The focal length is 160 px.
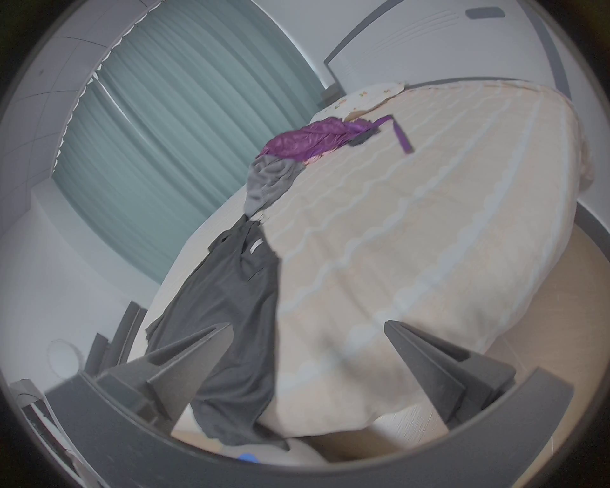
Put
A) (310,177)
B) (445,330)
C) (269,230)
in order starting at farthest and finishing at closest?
(310,177)
(269,230)
(445,330)

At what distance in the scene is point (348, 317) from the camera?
0.13 m

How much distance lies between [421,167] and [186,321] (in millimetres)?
525

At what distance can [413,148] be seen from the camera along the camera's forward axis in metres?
0.23

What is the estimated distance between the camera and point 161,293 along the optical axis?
750 millimetres

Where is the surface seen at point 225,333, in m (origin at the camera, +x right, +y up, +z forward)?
(-0.044, -0.049, 0.079)

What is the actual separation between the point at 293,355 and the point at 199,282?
0.36 metres

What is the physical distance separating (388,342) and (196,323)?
12.99 inches

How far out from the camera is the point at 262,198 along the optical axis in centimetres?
43.1

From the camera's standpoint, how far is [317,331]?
0.14 meters

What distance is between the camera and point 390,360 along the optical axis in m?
0.09

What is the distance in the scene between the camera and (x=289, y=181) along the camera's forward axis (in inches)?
18.52

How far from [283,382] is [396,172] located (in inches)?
11.74

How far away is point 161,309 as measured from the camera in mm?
525

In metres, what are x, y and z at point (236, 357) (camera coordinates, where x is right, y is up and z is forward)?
(-0.080, -0.133, 0.161)

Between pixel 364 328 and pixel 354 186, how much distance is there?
218mm

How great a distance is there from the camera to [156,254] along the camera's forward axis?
1764 millimetres

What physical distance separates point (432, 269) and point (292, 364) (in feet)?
0.48

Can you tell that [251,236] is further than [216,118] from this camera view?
No

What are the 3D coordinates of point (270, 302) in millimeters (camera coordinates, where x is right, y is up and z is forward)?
(-42, -72, 194)

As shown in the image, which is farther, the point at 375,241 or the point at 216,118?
the point at 216,118

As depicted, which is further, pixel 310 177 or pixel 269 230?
pixel 310 177

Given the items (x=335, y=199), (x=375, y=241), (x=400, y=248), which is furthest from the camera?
(x=335, y=199)
